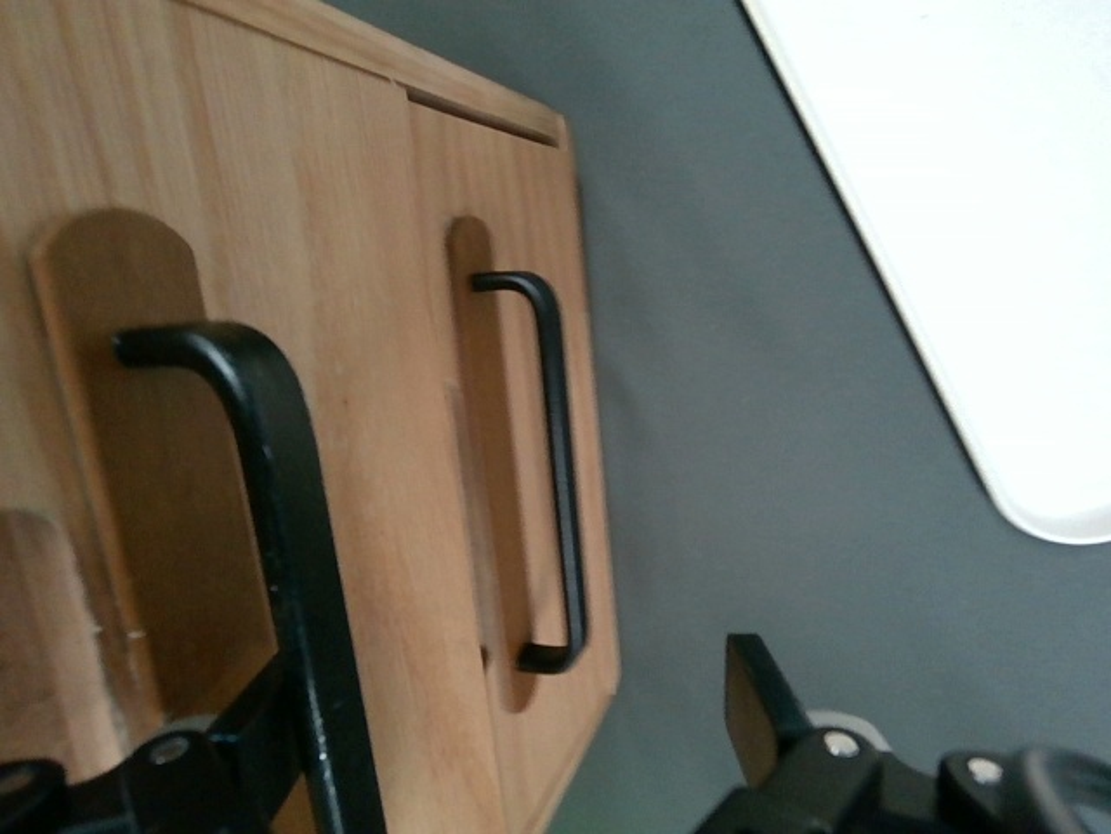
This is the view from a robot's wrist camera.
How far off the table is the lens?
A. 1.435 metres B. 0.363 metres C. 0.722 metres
B
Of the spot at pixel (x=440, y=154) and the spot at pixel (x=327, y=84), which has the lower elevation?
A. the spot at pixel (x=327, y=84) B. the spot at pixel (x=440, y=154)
B
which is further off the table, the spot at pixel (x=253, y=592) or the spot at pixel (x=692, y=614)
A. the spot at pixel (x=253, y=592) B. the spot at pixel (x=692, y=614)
A
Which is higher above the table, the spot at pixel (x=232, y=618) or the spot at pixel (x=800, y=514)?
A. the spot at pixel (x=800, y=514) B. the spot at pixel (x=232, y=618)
B
